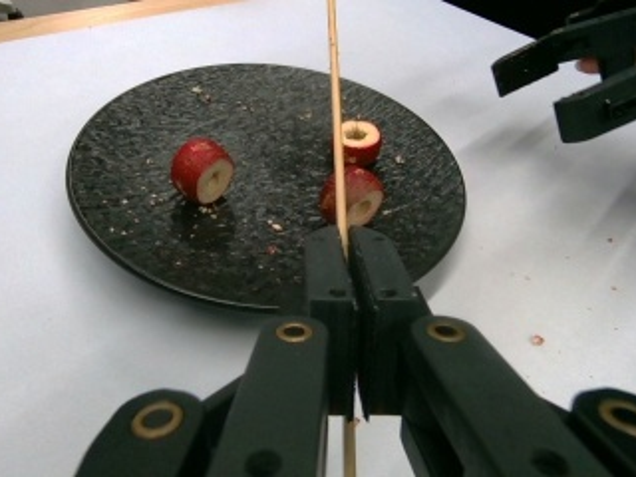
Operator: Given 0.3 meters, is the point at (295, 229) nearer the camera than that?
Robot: yes
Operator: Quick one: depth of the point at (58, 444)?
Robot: 0.143 meters
